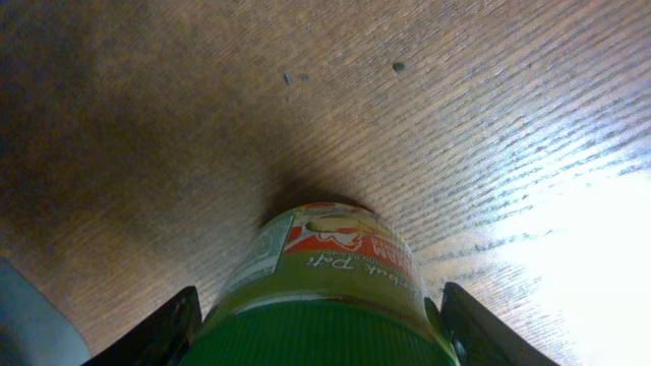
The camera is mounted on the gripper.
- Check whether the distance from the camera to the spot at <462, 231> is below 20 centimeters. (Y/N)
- Y
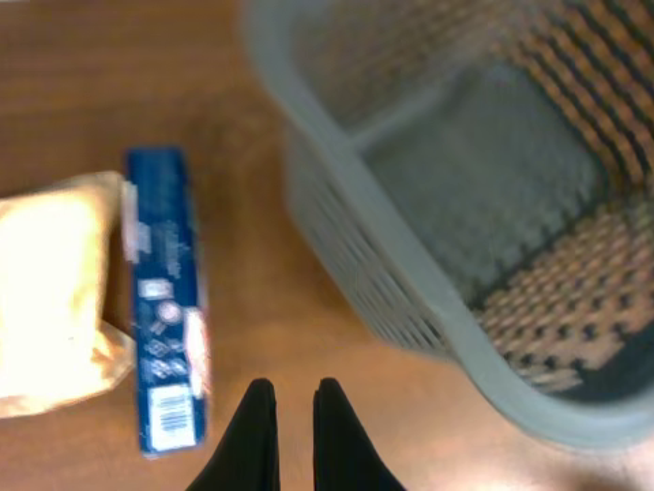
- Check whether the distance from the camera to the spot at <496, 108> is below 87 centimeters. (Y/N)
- Y
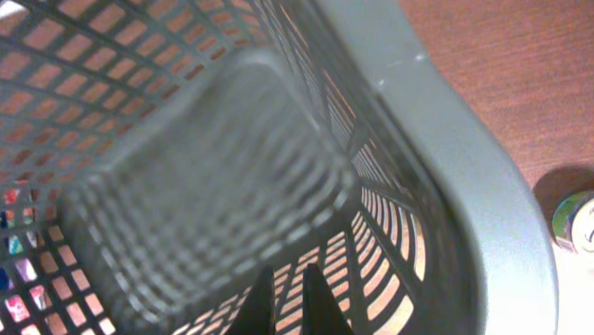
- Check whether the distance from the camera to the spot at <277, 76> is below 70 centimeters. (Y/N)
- Y
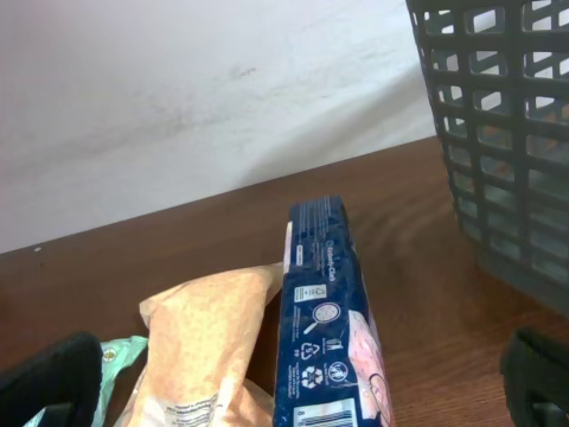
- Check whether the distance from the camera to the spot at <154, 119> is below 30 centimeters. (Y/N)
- N
